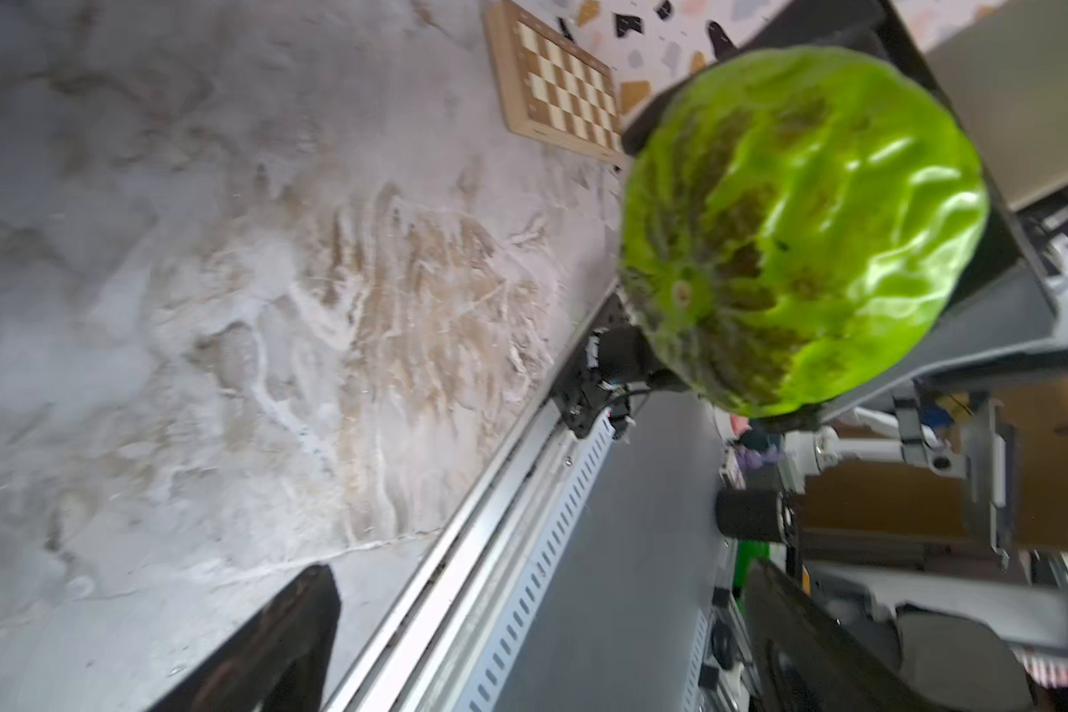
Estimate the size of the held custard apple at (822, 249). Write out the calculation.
Real size ≈ 6.1 cm
Edges: (653, 133), (932, 324)
Size in the image = √((932 − 653)² + (324 − 133)²) = 338 px
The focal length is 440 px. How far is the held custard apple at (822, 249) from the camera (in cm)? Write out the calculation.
Distance from the camera = focal length × real size ÷ size in the image = 440 × 6.1 ÷ 338 = 7.9 cm
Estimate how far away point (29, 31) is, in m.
0.201
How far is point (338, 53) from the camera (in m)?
0.327
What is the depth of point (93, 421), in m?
0.198
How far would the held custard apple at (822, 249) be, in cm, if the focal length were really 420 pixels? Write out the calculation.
Distance from the camera = focal length × real size ÷ size in the image = 420 × 6.1 ÷ 338 = 7.6 cm
